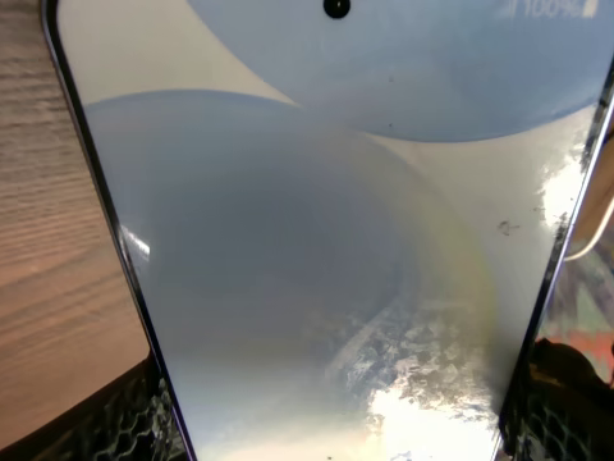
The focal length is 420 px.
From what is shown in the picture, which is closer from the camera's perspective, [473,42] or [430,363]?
[473,42]

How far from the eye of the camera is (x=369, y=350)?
81mm

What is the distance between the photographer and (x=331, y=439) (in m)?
0.10

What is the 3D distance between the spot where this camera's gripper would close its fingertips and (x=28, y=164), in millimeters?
112

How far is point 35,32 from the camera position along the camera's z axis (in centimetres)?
10.7

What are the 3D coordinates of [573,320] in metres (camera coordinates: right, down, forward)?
(0.659, 0.223, 0.964)

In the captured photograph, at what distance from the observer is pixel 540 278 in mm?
69

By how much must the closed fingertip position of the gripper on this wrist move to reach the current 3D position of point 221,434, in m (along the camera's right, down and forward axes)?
(-0.027, 0.012, 0.001)

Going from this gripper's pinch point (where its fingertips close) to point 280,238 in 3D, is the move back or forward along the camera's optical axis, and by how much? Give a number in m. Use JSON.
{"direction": "back", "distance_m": 0.023}

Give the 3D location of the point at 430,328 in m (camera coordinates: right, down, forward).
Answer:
(0.023, 0.019, 0.077)

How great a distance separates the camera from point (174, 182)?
68mm

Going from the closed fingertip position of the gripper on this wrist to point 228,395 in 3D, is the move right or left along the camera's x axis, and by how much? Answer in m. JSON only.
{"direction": "left", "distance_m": 0.025}

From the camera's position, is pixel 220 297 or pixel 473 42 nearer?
pixel 473 42

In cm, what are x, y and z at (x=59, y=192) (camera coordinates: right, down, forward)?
(-8.1, -1.2, 14.4)

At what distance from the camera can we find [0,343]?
0.613 ft

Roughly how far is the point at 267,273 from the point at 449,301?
0.109 ft

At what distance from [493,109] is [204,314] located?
60mm

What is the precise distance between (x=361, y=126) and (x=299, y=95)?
10 mm

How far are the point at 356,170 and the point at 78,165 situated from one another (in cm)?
11.0

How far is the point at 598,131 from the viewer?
0.187 ft

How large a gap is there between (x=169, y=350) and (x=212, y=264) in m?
0.02

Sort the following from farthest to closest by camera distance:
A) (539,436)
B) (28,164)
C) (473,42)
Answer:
1. (28,164)
2. (539,436)
3. (473,42)

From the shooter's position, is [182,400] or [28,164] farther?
[28,164]

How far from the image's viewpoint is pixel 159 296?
7.8cm

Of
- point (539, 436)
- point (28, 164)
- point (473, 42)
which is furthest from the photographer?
point (28, 164)

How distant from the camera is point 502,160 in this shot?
0.200 feet

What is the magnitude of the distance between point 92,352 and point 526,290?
0.22m
